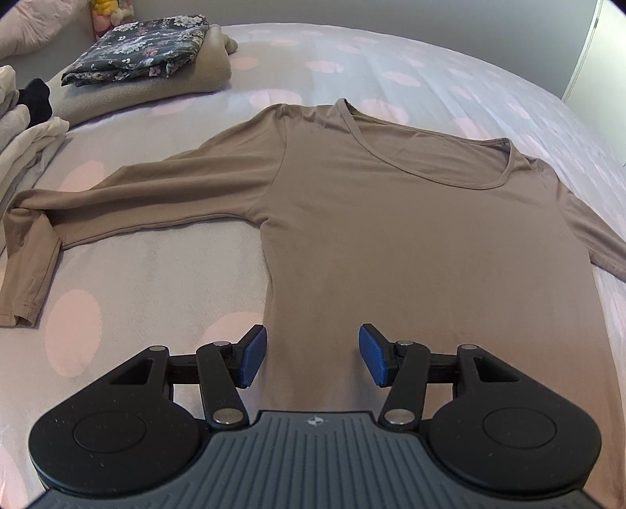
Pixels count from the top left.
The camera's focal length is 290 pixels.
Query: Estimate the camera's range to the spotted bed cover at [157, 282].
1. 20.0 centimetres
2. 10.1 centimetres
Result: 1.
Query: Distance, pixel [468, 285] to the spotted bed cover at [157, 282]?
1. 12.0 centimetres
2. 25.0 centimetres
Result: 2.
Query: I want to know how far pixel [349, 13] is from the camera.
1. 114.4 centimetres
2. 225.7 centimetres
Result: 1.
Query: Camera distance of pixel [551, 383]?
1. 35.5 centimetres
2. 17.3 centimetres
Result: 2.
